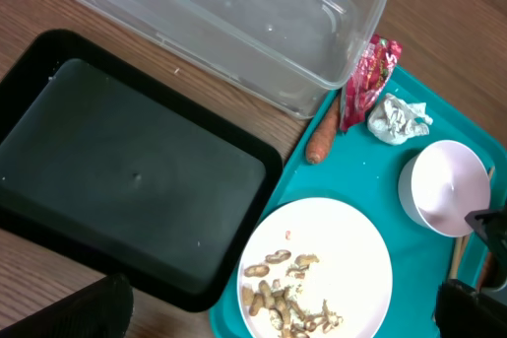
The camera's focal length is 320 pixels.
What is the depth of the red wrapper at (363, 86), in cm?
41.5
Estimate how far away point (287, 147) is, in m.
0.395
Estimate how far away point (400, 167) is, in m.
0.432
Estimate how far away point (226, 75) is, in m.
0.381
